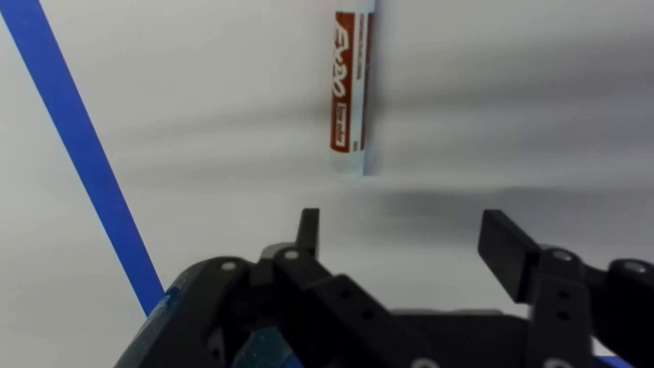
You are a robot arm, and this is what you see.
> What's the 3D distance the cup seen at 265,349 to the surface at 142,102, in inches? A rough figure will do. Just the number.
6
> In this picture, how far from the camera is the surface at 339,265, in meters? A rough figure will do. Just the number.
0.25
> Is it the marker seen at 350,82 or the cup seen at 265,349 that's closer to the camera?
marker
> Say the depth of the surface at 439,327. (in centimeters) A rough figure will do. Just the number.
9
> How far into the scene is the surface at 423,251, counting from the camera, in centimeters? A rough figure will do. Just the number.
23
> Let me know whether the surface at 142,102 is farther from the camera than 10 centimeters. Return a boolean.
true
